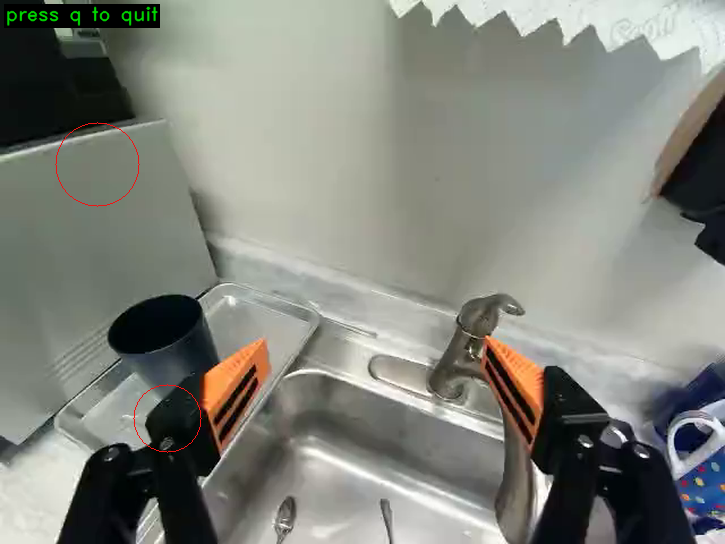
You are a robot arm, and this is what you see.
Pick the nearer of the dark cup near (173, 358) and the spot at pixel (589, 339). dark cup near (173, 358)
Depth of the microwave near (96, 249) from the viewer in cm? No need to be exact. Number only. 34
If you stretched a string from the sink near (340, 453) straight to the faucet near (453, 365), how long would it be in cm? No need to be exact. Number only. 33
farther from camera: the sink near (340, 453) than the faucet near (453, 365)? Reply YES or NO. YES
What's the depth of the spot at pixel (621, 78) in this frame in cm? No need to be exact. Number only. 26
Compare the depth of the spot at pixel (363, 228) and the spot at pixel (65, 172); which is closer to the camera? spot at pixel (65, 172)
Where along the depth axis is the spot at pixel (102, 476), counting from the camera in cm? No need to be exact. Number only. 9
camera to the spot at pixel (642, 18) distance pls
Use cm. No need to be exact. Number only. 12
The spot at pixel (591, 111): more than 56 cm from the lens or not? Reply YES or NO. NO
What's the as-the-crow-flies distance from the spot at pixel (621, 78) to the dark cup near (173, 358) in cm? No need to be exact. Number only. 54
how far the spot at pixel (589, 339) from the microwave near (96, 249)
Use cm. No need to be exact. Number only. 73
